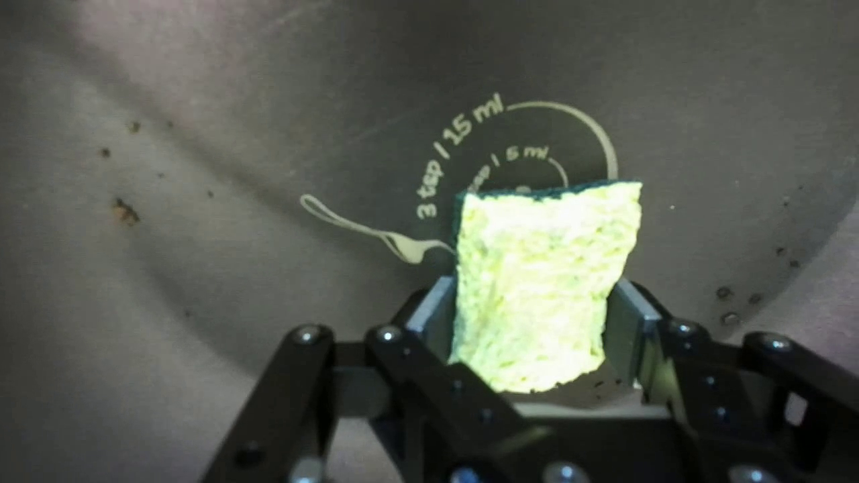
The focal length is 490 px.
Vertically in the frame, which direction is the printed marking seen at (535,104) from the sponge: down or up?
Up
Does the width of the sponge exceed 0.9 inches?
Yes
